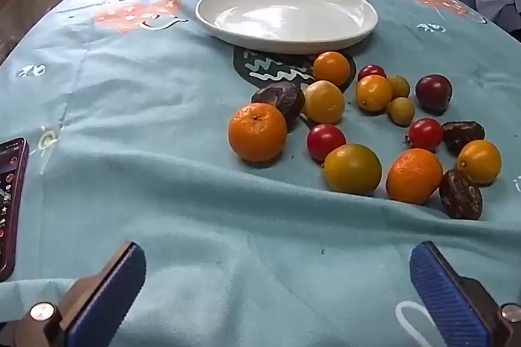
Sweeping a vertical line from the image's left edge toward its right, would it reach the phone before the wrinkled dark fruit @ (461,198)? yes
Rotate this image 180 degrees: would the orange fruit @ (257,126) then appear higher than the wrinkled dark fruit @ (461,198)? no
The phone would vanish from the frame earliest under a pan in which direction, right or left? right
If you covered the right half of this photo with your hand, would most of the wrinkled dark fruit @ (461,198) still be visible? no
